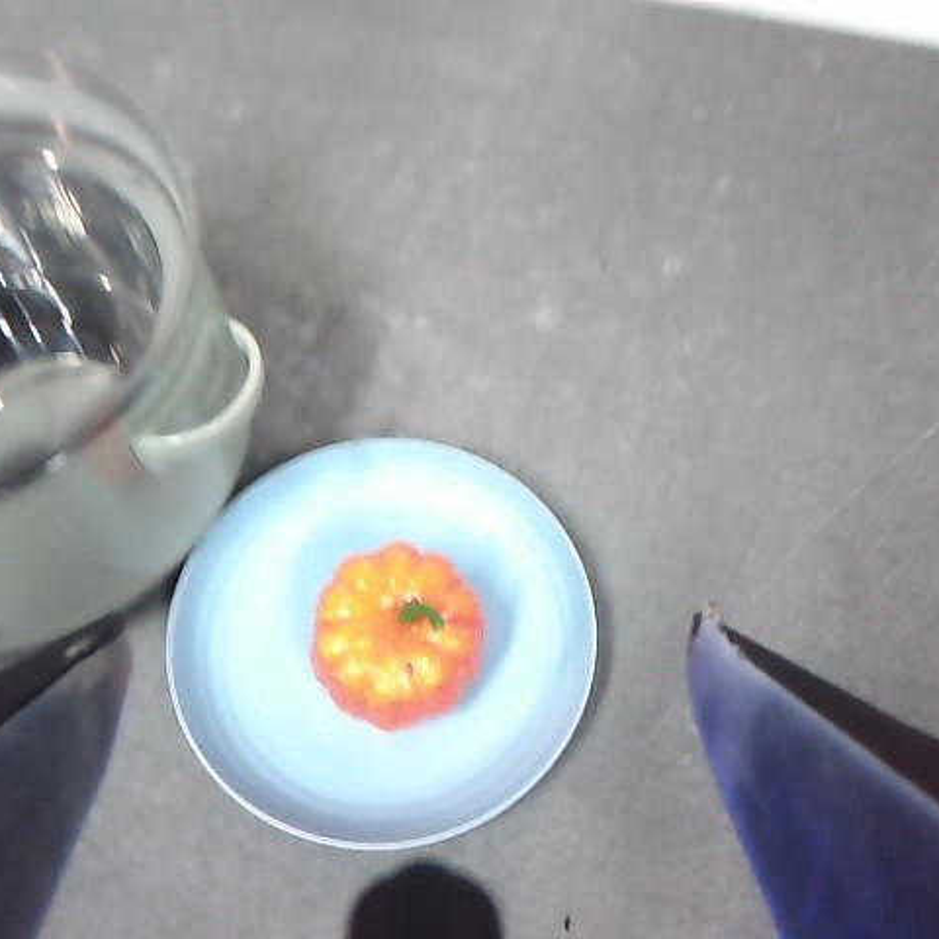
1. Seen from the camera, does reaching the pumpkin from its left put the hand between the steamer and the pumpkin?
yes
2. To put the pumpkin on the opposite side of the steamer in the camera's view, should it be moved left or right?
left
